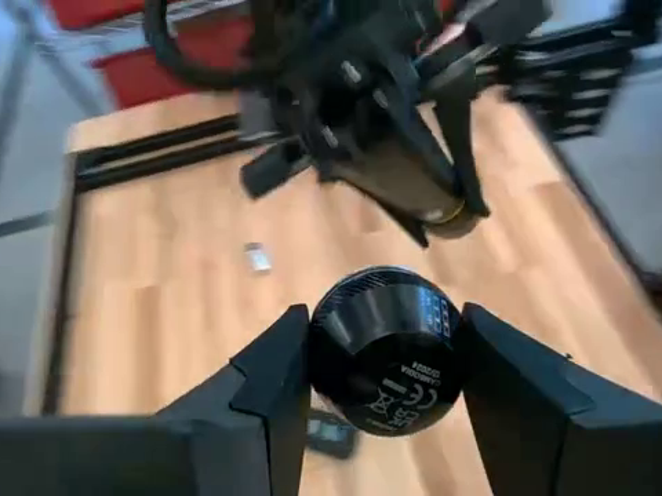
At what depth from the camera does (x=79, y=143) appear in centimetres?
78.7

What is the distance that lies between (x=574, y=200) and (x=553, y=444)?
2.038 ft

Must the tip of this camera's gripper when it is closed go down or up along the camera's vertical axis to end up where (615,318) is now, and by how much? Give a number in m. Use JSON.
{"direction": "down", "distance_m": 0.064}

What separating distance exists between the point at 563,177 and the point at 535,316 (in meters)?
0.222

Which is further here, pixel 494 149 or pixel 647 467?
pixel 494 149

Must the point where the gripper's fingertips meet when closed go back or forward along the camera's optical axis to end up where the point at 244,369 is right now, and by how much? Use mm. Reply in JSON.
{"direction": "back", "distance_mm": 37}

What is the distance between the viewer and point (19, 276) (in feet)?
5.029

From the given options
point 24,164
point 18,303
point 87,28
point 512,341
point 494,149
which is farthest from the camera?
point 24,164

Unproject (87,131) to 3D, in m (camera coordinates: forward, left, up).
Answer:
(0.805, 0.432, 0.207)

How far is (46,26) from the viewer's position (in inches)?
43.14

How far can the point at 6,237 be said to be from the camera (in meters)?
1.631

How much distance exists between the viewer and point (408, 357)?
0.089m

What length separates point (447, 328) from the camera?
9.3 centimetres

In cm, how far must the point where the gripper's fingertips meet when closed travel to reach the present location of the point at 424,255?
49.4

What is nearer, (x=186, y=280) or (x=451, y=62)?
(x=451, y=62)

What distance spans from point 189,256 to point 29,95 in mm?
1959

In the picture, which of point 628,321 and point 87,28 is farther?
point 87,28

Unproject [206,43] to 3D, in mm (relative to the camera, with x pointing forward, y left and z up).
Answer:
(1118, 309, 508)

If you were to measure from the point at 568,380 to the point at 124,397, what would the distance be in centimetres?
58.3

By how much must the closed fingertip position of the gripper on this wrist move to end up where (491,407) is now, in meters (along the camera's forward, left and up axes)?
(-0.024, -0.017, -0.011)

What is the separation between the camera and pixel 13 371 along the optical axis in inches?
53.29

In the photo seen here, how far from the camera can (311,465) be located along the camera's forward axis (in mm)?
507

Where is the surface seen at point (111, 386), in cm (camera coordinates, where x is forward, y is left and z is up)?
(55.8, 27.2, -17.2)

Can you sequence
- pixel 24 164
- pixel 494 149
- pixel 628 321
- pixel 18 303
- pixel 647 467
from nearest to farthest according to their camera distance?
pixel 647 467
pixel 628 321
pixel 494 149
pixel 18 303
pixel 24 164

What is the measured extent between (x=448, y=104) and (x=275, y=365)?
236 mm

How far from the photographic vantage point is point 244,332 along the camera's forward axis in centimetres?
56.9

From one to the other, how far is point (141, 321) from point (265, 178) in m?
0.385
